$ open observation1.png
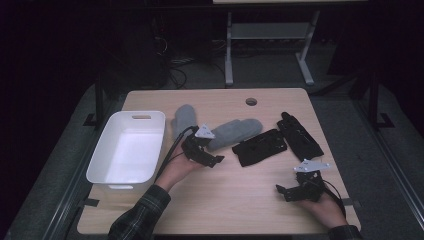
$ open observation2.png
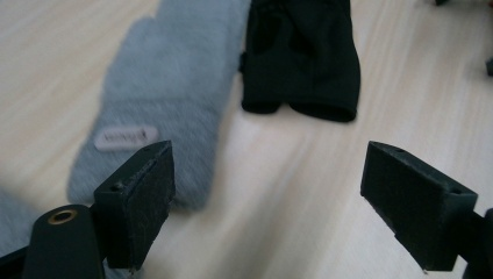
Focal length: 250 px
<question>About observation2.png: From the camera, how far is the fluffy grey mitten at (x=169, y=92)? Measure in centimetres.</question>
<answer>From where the picture was taken, the fluffy grey mitten at (x=169, y=92) is about 19.7 cm away.</answer>
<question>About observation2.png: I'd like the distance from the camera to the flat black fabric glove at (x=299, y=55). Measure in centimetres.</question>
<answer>From the lens, the flat black fabric glove at (x=299, y=55) is about 19.8 cm away.</answer>
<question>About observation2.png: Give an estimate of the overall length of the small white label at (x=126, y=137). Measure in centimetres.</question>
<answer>Measured end to end, the small white label at (x=126, y=137) is approximately 4.6 cm.</answer>
